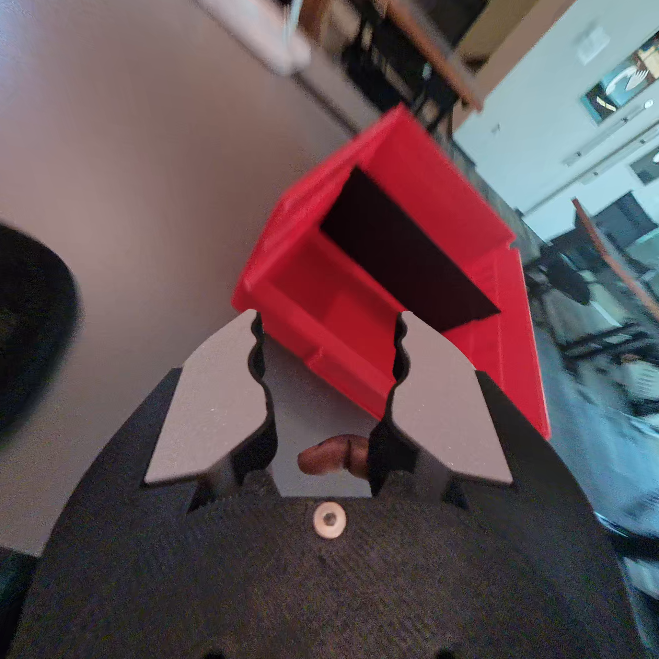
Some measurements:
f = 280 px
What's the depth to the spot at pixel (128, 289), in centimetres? Close to 17.6 centimetres.
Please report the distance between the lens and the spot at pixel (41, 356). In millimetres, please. Somewhere near 132 millimetres.
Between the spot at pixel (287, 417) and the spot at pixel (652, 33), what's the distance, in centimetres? Roughly 523.2 centimetres in a straight line.
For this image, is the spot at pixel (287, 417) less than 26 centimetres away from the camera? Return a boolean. True
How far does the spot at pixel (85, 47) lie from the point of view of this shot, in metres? About 0.234 metres from the camera.
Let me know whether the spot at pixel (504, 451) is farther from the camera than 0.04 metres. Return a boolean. True
